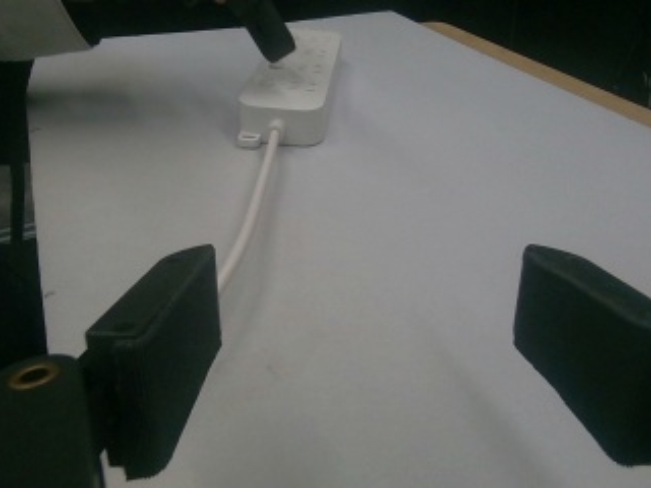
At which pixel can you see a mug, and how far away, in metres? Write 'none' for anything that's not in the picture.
none
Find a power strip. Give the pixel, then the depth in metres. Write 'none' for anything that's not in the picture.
(291,92), 0.354 meters
